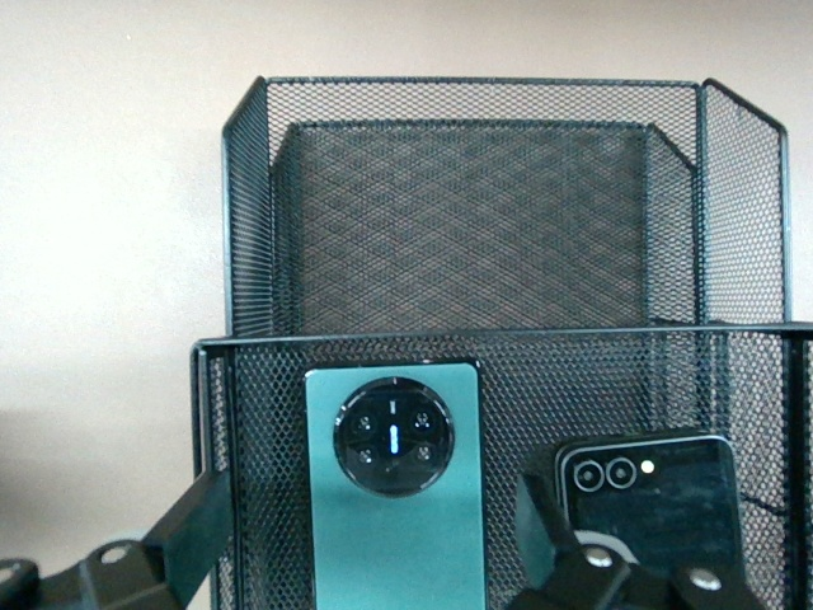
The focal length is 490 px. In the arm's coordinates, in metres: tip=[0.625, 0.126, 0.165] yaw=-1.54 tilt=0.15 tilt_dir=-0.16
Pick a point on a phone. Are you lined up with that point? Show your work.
Phone: at (394, 431)
Where the gripper would land: (379, 457)
Gap right in the picture ≈ 0.006 m
Gap up in the picture ≈ 0.011 m
Picture right, in the arm's axes = (cos(yaw), sin(yaw)) = (cos(-1.54), sin(-1.54)) = (0.031, -1.000)
Picture up, in the arm's axes = (-sin(yaw), cos(yaw)) = (1.000, 0.031)
Move = gap right * picture right + gap up * picture up = 0.006 * (0.031, -1.000) + 0.011 * (1.000, 0.031) = (0.011, -0.006) m
Goal = tip + move = (0.625, 0.126) + (0.011, -0.006) = (0.636, 0.120) m
Length of the move = sqrt(0.011^2 + (-0.006)^2) = 0.013 m
Lined up (within 0.02 m)? 0.013 < 0.02, so yes
